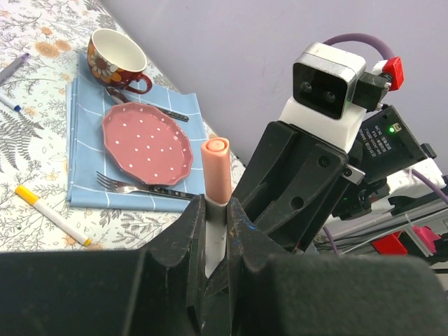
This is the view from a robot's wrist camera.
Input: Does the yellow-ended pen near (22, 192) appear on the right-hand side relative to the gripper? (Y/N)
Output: N
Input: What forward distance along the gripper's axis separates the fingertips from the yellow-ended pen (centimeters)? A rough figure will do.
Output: 13 cm
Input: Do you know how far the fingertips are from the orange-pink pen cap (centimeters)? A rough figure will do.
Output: 4 cm
